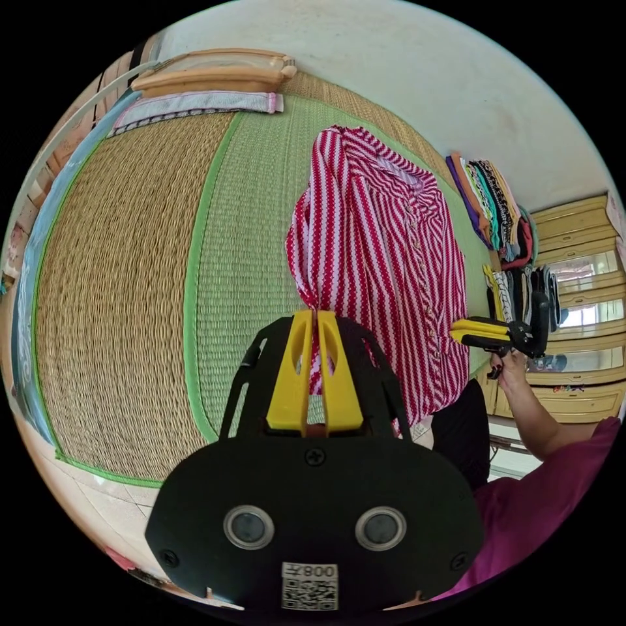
point (152, 336) z-depth: 190 mm
straight-line distance point (392, 281) to point (152, 336): 448 mm
point (392, 281) depth (from camera): 380 mm
point (279, 313) camera distance: 270 mm
camera-to-point (163, 272) distance: 202 mm
depth at point (180, 218): 211 mm
